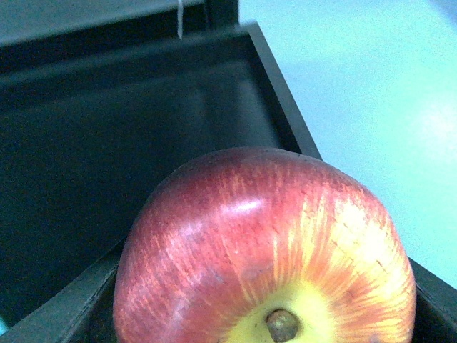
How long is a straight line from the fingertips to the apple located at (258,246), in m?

About 0.046 m.

